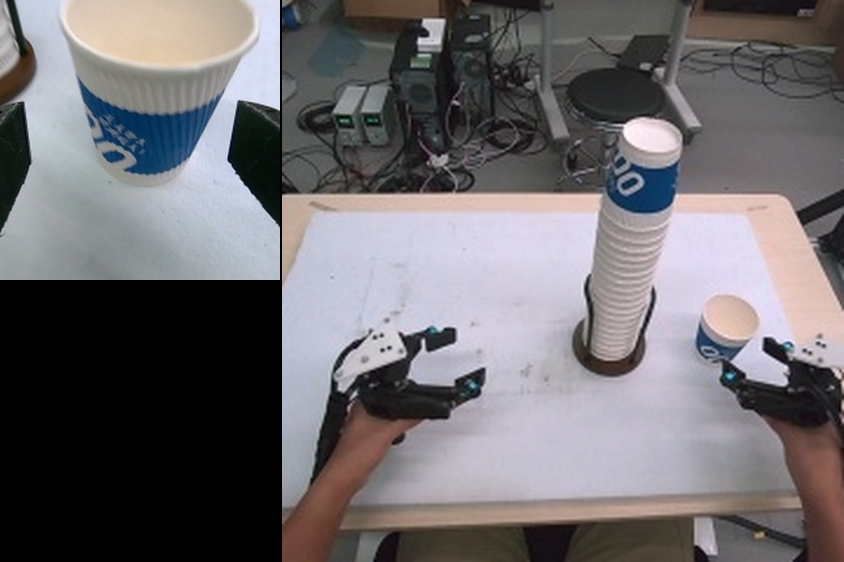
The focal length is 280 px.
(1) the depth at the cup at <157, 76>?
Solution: In this image, the depth of the cup at <157, 76> is roughly 0.095 meters.
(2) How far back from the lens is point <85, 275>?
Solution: Point <85, 275> lies at roughly 0.132 meters from the camera.
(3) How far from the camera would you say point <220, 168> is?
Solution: From where the picture was taken, point <220, 168> is about 0.177 meters away.
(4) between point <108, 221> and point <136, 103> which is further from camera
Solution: Of point <108, 221> and point <136, 103>, the more distant from the viewpoint is point <108, 221>.
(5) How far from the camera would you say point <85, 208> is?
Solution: Looking through the camera, point <85, 208> is about 0.153 meters away.
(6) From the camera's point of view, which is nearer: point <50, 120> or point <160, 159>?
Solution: Of point <50, 120> and point <160, 159>, the one in front from the camera's view is point <160, 159>.
